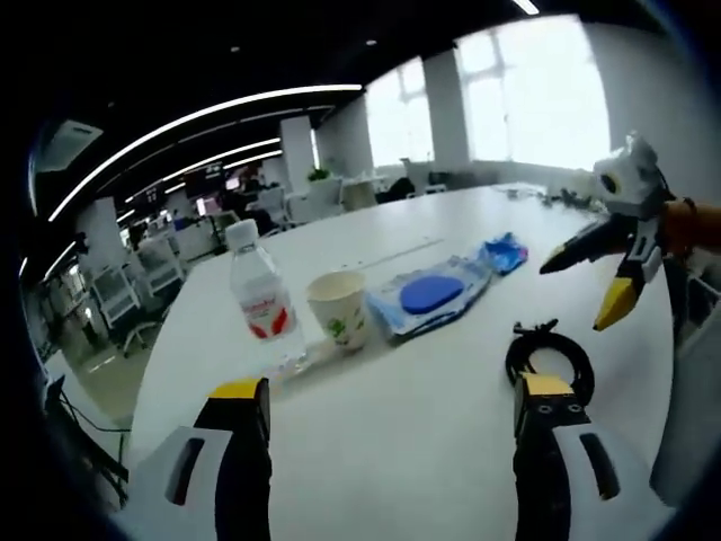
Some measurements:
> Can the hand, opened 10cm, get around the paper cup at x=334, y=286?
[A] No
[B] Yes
[B] Yes
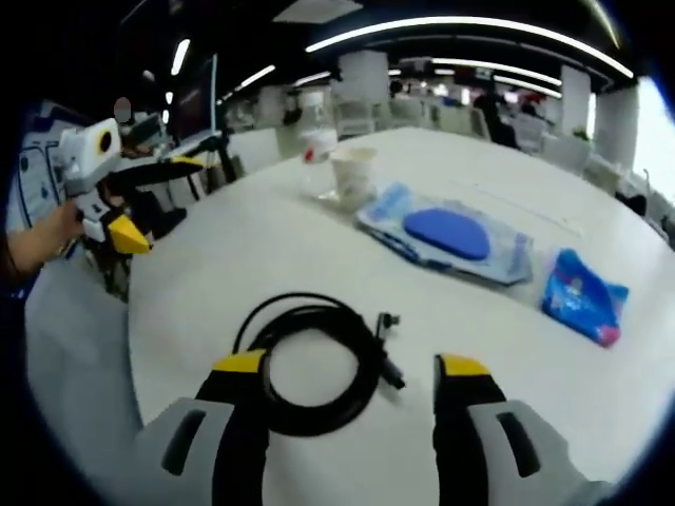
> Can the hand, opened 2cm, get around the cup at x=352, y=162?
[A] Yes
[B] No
[B] No
